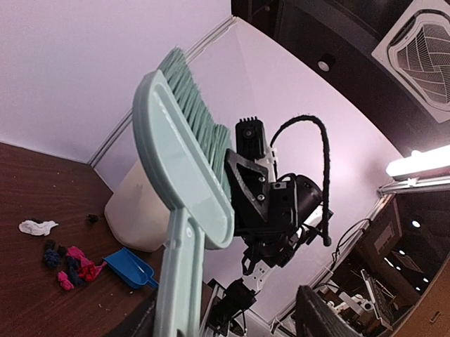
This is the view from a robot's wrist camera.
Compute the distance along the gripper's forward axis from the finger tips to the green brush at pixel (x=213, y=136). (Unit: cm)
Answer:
11.0
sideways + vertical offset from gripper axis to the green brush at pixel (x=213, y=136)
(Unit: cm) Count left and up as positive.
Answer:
[1.6, 4.1]
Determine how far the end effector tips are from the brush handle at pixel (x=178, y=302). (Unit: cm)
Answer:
2.9
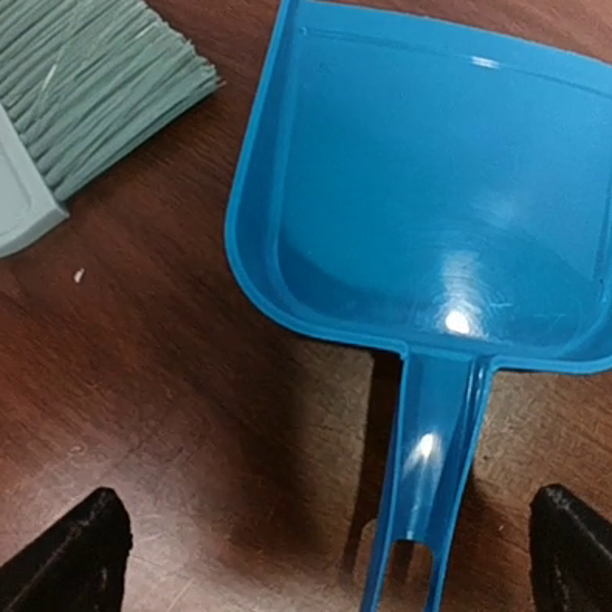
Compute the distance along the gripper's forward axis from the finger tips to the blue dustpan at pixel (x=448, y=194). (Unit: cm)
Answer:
7.9
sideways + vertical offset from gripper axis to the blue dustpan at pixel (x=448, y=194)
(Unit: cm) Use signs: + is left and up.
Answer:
[-3.5, 4.1]
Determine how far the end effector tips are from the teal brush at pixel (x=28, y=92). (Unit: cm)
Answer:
16.0
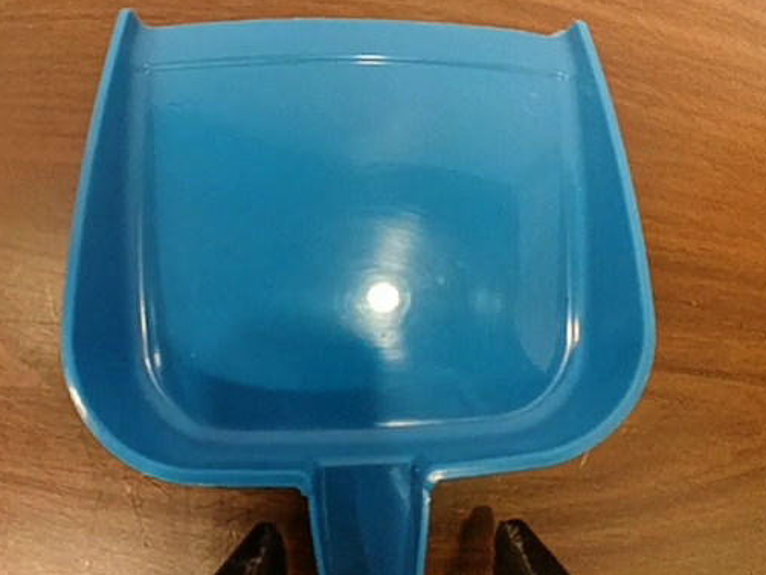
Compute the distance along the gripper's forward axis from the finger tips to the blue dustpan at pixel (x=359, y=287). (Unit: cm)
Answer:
3.7
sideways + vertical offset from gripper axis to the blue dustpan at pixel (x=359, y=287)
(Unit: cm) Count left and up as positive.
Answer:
[0.6, 4.0]
